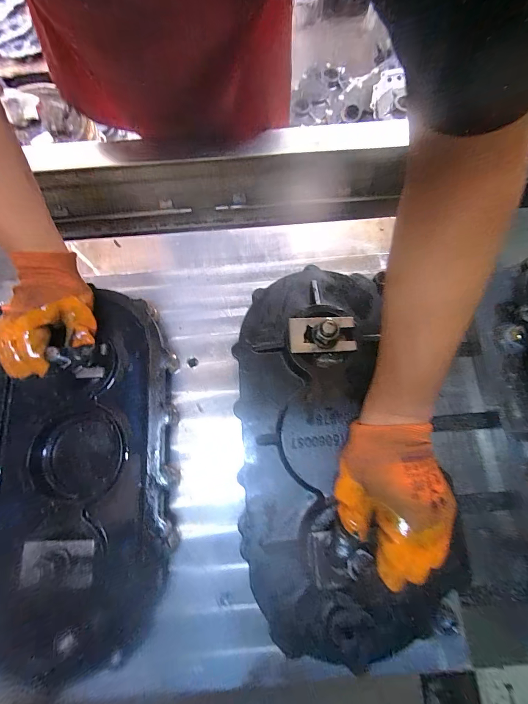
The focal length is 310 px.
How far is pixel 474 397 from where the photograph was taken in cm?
43.3

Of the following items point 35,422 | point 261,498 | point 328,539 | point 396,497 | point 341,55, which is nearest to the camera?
point 396,497

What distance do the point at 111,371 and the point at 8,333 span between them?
10.6 cm

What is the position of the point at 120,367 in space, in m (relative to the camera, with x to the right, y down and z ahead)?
(-0.173, 0.019, 0.386)

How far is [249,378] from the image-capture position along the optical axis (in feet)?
1.215

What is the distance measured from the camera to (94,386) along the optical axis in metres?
0.381

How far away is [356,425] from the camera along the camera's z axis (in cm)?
28.6

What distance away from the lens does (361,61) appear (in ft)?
6.587

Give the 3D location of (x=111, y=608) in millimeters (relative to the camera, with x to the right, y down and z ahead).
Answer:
(-153, 258, 328)

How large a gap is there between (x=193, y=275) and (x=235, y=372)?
159 mm

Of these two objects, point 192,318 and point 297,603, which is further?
point 192,318

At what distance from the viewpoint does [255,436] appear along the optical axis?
0.355 meters

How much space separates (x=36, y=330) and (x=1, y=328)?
1.85 inches

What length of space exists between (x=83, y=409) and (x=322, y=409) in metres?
0.283

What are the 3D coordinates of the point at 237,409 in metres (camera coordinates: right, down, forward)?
(-0.029, 0.065, 0.364)

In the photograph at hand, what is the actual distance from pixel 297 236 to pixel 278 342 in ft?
0.737

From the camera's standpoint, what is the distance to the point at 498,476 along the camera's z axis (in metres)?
0.401

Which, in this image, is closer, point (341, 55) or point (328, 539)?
point (328, 539)

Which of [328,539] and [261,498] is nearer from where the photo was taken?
[328,539]

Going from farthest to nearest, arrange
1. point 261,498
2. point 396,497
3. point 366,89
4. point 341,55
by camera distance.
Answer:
point 341,55 → point 366,89 → point 261,498 → point 396,497

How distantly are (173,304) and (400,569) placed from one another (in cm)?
38.6

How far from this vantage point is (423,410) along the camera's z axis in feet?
0.843

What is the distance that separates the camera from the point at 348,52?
2021mm
